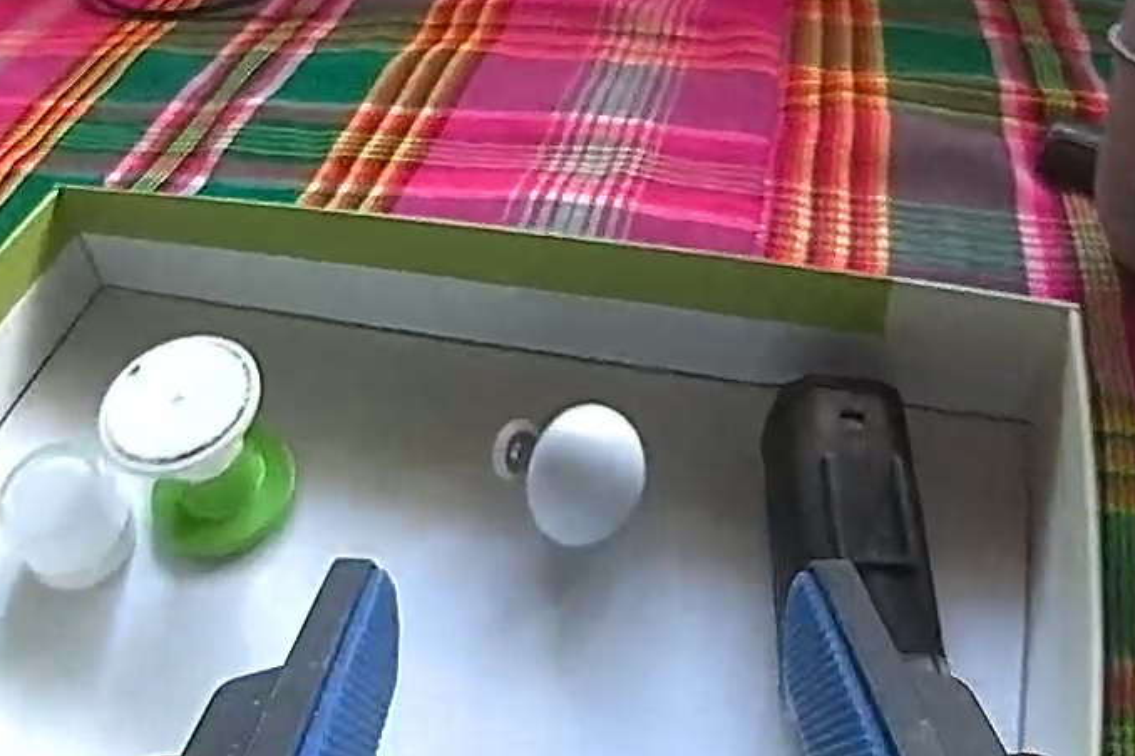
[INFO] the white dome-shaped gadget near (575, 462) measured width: 0.022m
